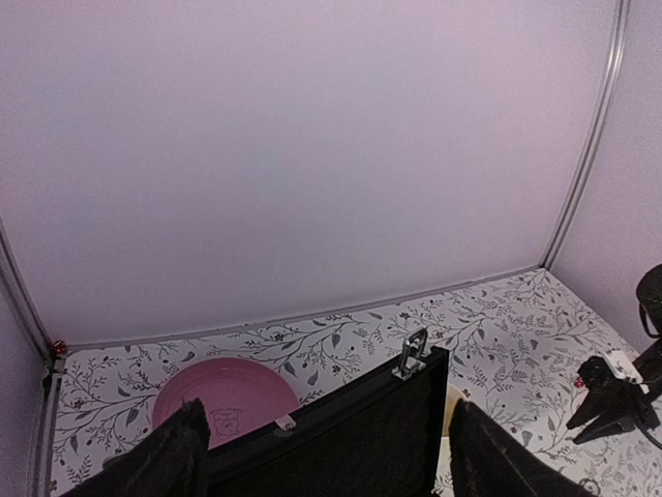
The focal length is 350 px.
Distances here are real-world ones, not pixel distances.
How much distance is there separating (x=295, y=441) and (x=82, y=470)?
34.8 cm

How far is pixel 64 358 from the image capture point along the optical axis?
45.3cm

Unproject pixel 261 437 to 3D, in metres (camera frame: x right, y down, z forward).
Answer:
(-0.044, 0.127, 0.205)

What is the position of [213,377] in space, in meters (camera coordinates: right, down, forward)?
(-0.165, 0.193, 0.467)

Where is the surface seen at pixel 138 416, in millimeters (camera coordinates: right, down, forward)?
(-261, 238, 398)

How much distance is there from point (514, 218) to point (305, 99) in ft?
1.826

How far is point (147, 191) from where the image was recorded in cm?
42.6

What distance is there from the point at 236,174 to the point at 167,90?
148mm

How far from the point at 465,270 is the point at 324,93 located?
1.684ft

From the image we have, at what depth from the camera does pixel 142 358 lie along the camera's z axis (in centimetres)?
48.5

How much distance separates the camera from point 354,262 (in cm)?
61.8

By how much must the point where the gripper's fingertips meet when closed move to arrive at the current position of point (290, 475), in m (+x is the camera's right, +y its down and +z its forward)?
(-0.026, 0.107, 0.112)

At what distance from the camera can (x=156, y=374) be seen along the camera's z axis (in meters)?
0.465

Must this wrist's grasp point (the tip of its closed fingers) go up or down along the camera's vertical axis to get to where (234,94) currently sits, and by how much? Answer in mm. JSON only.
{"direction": "up", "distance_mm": 239}

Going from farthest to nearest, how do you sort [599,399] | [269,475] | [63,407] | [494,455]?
1. [63,407]
2. [599,399]
3. [269,475]
4. [494,455]

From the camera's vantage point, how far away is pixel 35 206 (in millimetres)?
367

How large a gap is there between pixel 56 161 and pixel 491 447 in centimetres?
50.7

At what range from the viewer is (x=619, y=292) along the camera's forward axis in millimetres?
664

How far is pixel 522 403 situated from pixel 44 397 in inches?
30.07

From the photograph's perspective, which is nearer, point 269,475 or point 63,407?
point 269,475

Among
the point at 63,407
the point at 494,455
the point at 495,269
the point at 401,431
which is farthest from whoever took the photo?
the point at 495,269

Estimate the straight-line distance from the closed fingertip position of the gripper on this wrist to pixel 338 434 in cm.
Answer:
15.5

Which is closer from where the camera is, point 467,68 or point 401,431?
point 401,431

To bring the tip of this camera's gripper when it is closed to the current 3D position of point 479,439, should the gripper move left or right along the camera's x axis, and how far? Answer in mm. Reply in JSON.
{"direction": "right", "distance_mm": 37}

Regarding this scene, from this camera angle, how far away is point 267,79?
0.411m

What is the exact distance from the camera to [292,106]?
0.441 metres

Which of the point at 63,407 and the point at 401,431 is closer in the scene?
the point at 401,431
